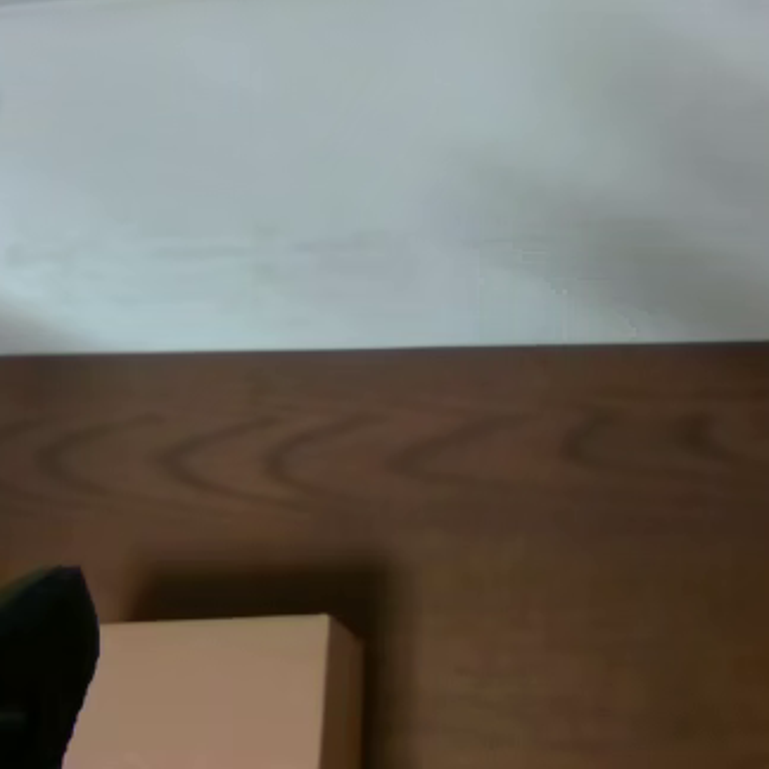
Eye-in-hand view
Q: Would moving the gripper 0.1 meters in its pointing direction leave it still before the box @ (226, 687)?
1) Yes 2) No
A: 1
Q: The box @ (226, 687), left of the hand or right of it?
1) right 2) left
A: 2
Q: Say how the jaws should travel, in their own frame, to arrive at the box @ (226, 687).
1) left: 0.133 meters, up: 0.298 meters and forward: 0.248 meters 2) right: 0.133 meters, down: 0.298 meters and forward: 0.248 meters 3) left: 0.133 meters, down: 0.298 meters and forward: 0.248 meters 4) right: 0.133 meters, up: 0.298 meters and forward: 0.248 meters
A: 3
